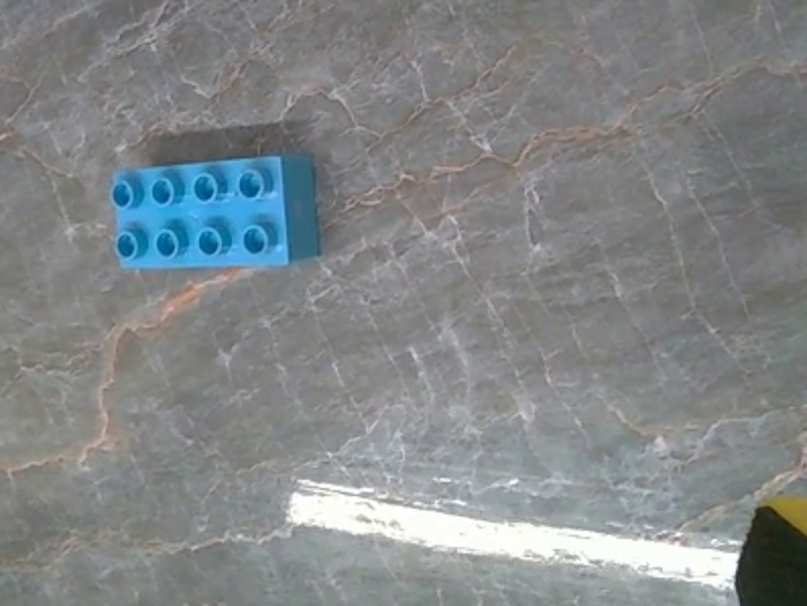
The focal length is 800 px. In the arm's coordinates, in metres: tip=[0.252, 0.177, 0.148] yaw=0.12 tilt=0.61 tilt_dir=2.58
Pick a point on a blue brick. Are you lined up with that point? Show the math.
Blue brick: pixel (236, 210)
Going straight down, the gripper lands at: (588, 328)
Offset right in the image ≈ -0.098 m
Offset up in the image ≈ 0.030 m
Image right, in the arm's axes = (cos(yaw), sin(yaw)) = (cos(0.12), sin(0.12)) = (0.993, 0.120)
Image up, in the arm's axes = (-sin(yaw), cos(yaw)) = (-0.120, 0.993)
Move = offset right × image right + offset up × image up = -0.098 × (0.993, 0.120) + 0.030 × (-0.120, 0.993) = (-0.101, 0.018) m
New position = tip + move = (0.252, 0.177) + (-0.101, 0.018) = (0.151, 0.195) m
Length of the move = √((-0.101)² + 0.018²) = 0.103 m
Lined up (within 0.02 m)? 0.103 ≥ 0.02, so no
